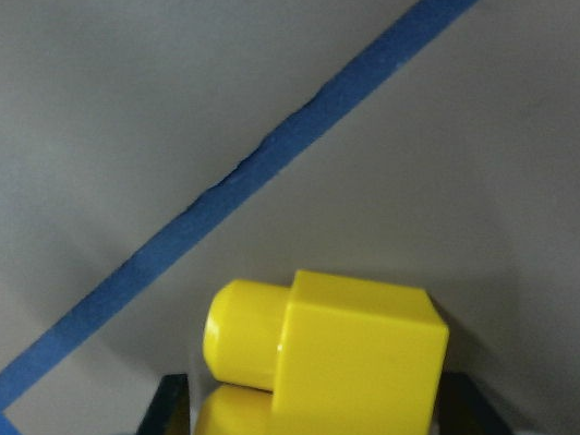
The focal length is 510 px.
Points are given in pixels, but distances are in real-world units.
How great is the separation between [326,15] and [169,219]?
0.237ft

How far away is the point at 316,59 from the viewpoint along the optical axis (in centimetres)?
13.7

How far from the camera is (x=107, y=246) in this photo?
15.1 centimetres

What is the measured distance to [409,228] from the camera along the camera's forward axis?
14.3cm

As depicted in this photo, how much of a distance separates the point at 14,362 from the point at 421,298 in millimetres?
127

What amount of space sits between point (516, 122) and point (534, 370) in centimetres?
7.1

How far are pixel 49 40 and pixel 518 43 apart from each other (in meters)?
0.129

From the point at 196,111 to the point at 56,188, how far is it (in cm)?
4.8

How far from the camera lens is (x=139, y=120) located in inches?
5.65

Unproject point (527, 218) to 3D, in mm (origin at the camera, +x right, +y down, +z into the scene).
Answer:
(65, 0, 141)

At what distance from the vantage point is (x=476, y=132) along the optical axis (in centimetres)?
13.8

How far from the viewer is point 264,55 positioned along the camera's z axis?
138 millimetres

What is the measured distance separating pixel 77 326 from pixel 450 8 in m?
0.141

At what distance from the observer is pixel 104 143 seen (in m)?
0.145

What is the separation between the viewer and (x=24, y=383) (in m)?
0.160

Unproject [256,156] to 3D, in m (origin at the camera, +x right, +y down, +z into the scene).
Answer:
(-0.009, -0.017, 0.143)

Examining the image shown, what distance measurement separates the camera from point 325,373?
0.122m

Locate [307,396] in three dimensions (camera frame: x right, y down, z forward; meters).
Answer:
(0.004, 0.043, 0.123)
